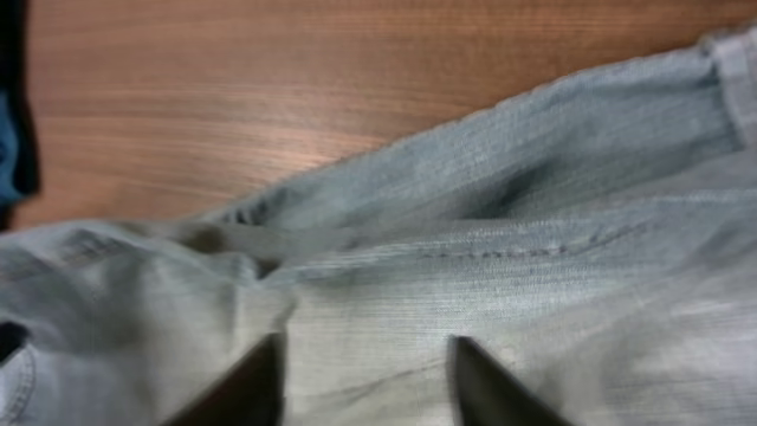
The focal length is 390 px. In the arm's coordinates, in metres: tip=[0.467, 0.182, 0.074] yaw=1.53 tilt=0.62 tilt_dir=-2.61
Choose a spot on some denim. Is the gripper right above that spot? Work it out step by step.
Denim: pixel (539, 231)
Going straight down, the gripper lands at: (439, 304)
Gap right in the picture ≈ 0.042 m
Gap up in the picture ≈ 0.033 m
Picture right, in the arm's axes = (cos(yaw), sin(yaw)) = (cos(1.53), sin(1.53)) = (0.041, 0.999)
Picture up, in the arm's axes = (-sin(yaw), cos(yaw)) = (-0.999, 0.041)
Move = gap right * picture right + gap up * picture up = 0.042 * (0.041, 0.999) + 0.033 * (-0.999, 0.041) = (-0.031, 0.043) m
New position = tip + move = (0.467, 0.182) + (-0.031, 0.043) = (0.436, 0.225) m
Distance to move = sqrt((-0.031)^2 + 0.043^2) = 0.053 m
Lined up (within 0.02 m)? 0.053 >= 0.02, so no
